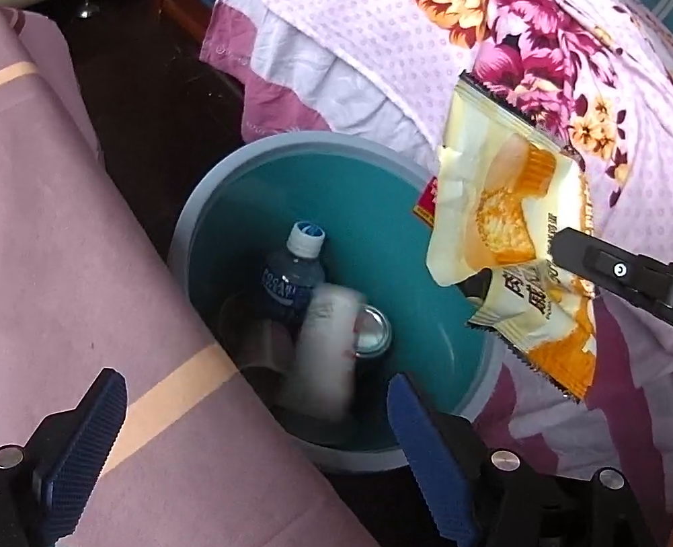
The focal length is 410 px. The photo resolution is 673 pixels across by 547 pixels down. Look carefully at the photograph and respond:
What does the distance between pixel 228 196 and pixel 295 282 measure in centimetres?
12.5

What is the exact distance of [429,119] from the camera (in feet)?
1.21

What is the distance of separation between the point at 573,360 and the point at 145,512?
0.18 m

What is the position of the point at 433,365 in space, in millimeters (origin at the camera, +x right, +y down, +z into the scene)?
(85, 77, 341)

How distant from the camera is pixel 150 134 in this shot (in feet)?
2.59

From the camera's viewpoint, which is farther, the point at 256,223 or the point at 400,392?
the point at 256,223

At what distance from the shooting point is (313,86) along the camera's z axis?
46.2 cm

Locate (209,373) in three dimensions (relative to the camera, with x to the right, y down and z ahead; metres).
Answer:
(-0.048, 0.039, 0.150)

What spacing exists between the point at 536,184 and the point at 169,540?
21.0 centimetres

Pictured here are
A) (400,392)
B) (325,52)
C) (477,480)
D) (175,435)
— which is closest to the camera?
(477,480)

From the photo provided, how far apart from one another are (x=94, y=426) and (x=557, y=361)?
17.3cm

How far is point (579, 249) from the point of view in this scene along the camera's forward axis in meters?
0.17

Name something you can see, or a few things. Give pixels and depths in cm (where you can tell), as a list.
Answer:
- snack wrapper (501, 235): 17.2 cm
- teal bin (481, 379): 26.0 cm
- dark plastic bottle (292, 280): 37.4 cm
- paper cup (323, 358)
- can (372, 330): 36.9 cm

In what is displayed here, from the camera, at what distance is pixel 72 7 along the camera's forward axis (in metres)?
0.79

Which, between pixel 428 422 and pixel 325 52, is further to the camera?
pixel 325 52

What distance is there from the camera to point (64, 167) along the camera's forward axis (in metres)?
0.16

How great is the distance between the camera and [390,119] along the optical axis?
409 millimetres

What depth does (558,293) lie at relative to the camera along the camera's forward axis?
0.17m
